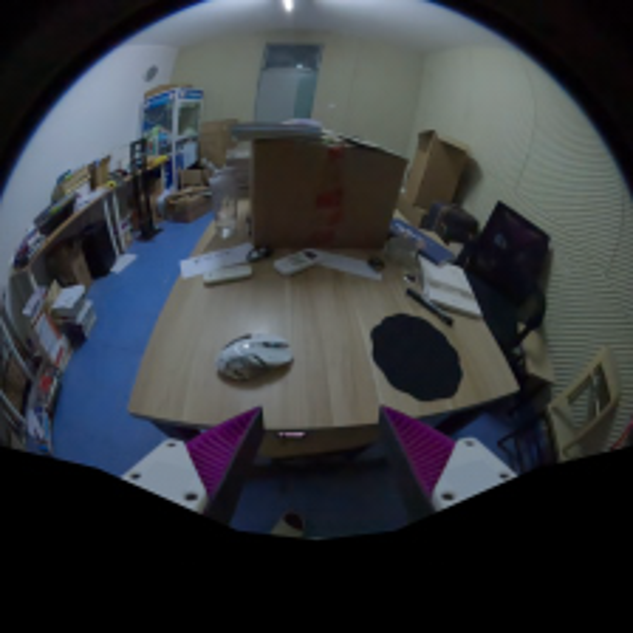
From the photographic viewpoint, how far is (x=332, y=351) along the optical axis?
1.455ft

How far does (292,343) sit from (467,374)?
0.36m

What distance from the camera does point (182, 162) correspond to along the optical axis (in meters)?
2.48

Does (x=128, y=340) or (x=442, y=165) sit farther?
(x=442, y=165)

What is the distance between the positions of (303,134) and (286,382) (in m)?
0.57

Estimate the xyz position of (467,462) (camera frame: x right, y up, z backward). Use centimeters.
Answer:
(6.1, -6.0, -7.3)

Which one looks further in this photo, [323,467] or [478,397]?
[323,467]

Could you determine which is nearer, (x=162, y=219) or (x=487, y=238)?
(x=487, y=238)

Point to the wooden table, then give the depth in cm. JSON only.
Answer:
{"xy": [326, 340], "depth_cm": 46.1}

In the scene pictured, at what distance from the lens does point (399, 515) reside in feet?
2.35

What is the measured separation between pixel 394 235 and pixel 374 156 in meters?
0.31

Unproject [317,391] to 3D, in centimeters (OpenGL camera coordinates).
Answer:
(0.1, -12.0, -38.3)

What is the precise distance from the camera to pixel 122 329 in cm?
124.7

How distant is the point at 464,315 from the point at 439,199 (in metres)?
1.96

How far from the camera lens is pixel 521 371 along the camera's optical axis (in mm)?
1129

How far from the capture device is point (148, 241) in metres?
2.06

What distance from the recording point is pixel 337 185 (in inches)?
22.71

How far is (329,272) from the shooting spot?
62.4 cm
